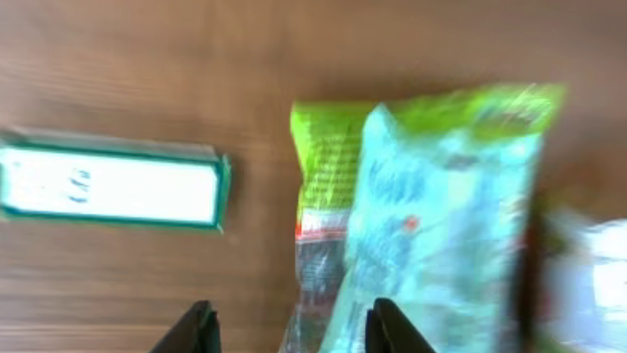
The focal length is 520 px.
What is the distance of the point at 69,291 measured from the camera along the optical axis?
24.7cm

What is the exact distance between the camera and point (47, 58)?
228 mm

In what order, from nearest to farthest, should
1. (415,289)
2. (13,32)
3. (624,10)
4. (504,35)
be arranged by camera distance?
(13,32)
(415,289)
(504,35)
(624,10)

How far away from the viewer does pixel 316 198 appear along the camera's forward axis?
257 mm

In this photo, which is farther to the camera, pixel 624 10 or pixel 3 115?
pixel 624 10

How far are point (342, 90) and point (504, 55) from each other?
0.100 metres

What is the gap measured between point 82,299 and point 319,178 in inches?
5.08

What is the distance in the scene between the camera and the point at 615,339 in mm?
255

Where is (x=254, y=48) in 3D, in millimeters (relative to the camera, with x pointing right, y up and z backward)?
(-30, 64, -254)

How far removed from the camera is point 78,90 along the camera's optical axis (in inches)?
9.21

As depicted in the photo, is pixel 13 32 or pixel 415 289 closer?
pixel 13 32

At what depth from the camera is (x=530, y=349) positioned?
1.051ft

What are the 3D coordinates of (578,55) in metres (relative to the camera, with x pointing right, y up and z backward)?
(0.157, 0.072, -0.308)

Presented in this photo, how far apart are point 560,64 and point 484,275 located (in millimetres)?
136

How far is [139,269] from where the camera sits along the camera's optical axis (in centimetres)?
25.5

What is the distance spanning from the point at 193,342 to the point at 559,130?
291mm

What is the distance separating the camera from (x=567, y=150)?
0.316 m

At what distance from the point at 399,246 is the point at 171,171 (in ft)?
0.377

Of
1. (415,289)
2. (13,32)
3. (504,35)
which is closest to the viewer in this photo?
(13,32)

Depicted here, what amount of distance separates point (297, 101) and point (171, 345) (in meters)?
0.198

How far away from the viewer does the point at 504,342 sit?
1.023ft

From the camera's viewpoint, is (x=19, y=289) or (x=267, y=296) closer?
(x=19, y=289)

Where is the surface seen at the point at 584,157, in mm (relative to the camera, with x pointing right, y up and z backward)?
(165, 12, -320)
